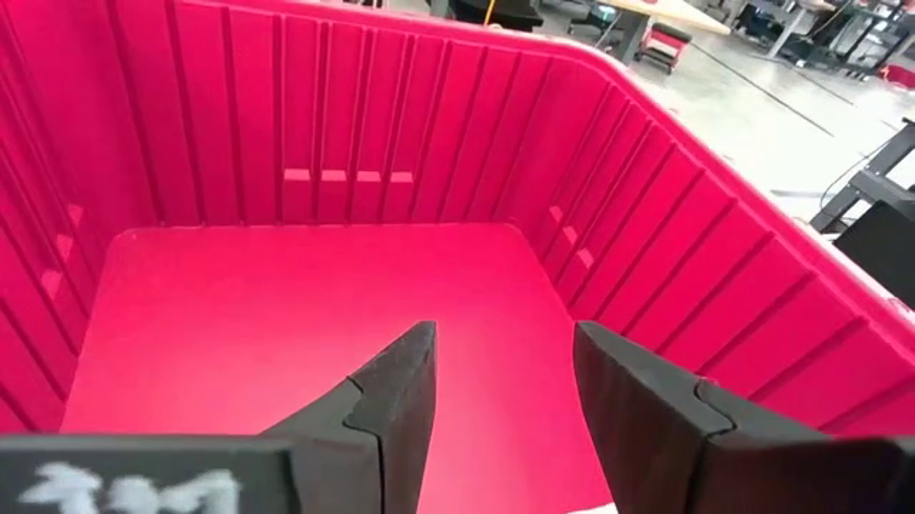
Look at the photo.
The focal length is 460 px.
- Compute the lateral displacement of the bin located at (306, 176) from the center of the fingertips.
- 14.5 cm to the left
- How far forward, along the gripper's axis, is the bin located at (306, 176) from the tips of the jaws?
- 30.5 cm
